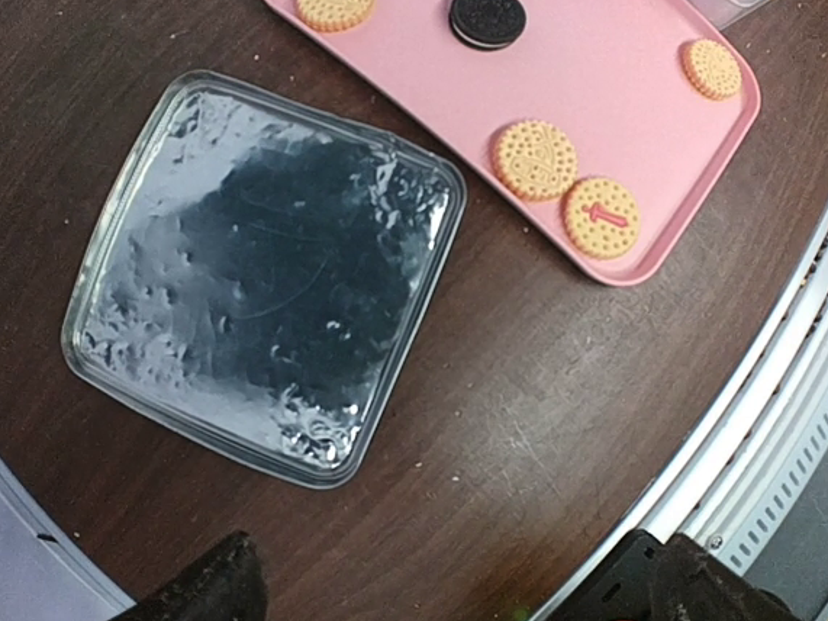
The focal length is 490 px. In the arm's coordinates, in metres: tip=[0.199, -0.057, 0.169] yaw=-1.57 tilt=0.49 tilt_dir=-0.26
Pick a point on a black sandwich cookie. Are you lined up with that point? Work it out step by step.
Black sandwich cookie: at (487, 16)
Where the gripper would land: (417, 428)
Error right in the image: about 0.037 m
Error up in the image: about 0.238 m
Image right, in the arm's axes = (cos(yaw), sin(yaw)) = (cos(-1.57), sin(-1.57)) = (0.001, -1.000)
Image up, in the arm's axes = (-sin(yaw), cos(yaw)) = (1.000, 0.001)
Move = error right * image right + error up * image up = 0.037 * (0.001, -1.000) + 0.238 * (1.000, 0.001) = (0.238, -0.037) m
Goal = tip + move = (0.199, -0.057) + (0.238, -0.037) = (0.437, -0.094) m
Length of the move = sqrt(0.238^2 + (-0.037)^2) = 0.241 m
Lined up (within 0.02 m)? 0.241 >= 0.02, so no
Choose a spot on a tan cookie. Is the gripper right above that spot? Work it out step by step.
Tan cookie: at (601, 209)
Where the gripper would land: (417, 428)
Error right in the image: about 0.103 m
Error up in the image: about 0.121 m
Image right, in the arm's axes = (cos(yaw), sin(yaw)) = (cos(-1.57), sin(-1.57)) = (0.001, -1.000)
Image up, in the arm's axes = (-sin(yaw), cos(yaw)) = (1.000, 0.001)
Move = error right * image right + error up * image up = 0.103 * (0.001, -1.000) + 0.121 * (1.000, 0.001) = (0.121, -0.103) m
Goal = tip + move = (0.199, -0.057) + (0.121, -0.103) = (0.320, -0.160) m
Length of the move = sqrt(0.121^2 + (-0.103)^2) = 0.159 m
Lined up (within 0.02 m)? 0.159 >= 0.02, so no
